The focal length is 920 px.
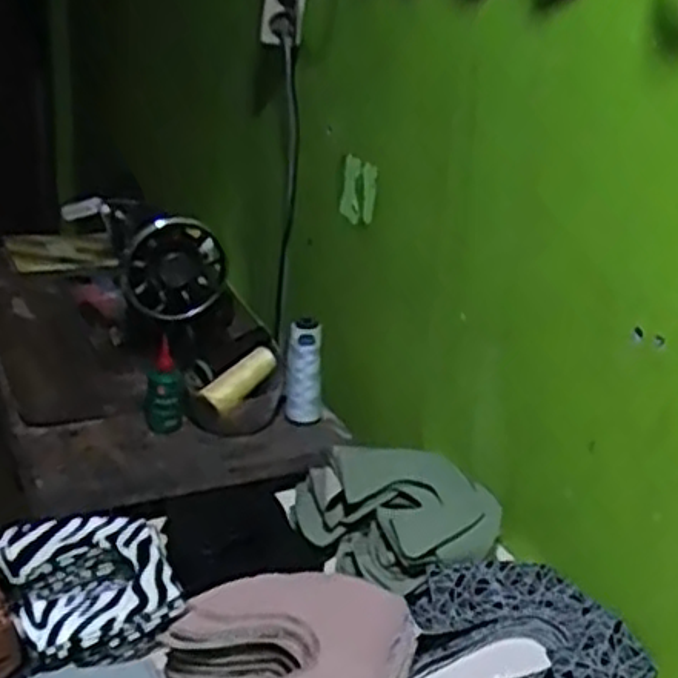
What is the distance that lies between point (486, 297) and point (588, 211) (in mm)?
173

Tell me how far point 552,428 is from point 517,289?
0.441 feet

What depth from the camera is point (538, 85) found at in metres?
0.80

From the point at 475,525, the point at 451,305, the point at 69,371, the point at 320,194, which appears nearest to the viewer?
the point at 475,525

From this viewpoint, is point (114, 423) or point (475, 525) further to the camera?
point (114, 423)

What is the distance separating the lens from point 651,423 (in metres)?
0.74

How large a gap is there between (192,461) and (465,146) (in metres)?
0.48

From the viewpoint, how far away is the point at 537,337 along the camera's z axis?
85.5 centimetres

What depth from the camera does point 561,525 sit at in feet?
2.83

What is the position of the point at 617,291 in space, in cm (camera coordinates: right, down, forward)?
(22.6, -3.9, 74.0)

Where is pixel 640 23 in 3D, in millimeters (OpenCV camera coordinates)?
(229, -239, 684)

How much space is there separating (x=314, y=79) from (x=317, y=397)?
1.356 ft

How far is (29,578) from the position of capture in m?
0.82

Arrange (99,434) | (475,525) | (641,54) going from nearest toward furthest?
1. (641,54)
2. (475,525)
3. (99,434)

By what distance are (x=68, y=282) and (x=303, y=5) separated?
2.037ft

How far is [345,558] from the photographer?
877 millimetres

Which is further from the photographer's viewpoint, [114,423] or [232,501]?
[114,423]

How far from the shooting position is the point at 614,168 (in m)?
0.74

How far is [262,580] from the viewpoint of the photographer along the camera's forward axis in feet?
2.59

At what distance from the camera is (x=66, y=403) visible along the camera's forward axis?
1.26 m

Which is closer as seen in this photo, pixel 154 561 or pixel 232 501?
pixel 154 561

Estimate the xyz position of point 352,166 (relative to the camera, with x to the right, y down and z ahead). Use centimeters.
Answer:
(1.7, -20.9, 111.1)

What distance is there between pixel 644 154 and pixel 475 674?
0.45 m
